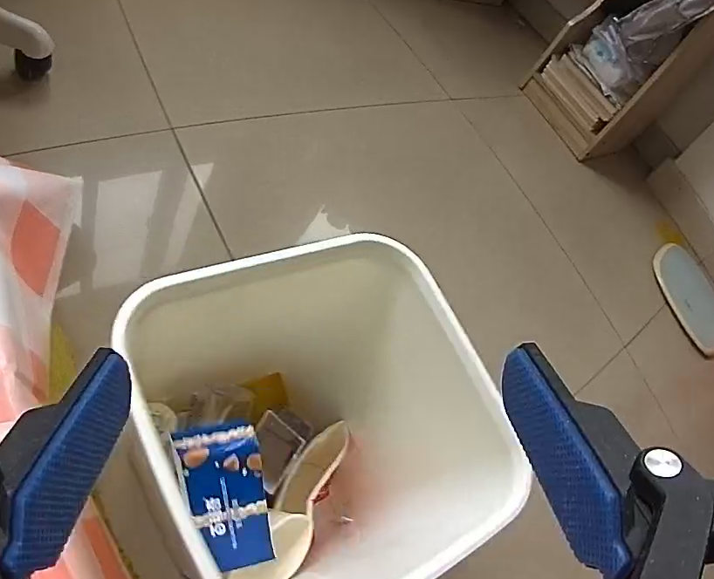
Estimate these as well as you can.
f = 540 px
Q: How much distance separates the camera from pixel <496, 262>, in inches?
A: 33.8
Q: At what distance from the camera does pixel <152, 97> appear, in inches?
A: 27.9
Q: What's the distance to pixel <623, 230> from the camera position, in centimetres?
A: 110.3
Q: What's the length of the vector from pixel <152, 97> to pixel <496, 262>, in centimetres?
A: 59.6
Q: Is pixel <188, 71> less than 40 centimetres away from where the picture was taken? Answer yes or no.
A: no
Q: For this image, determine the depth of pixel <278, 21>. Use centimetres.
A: 93.6
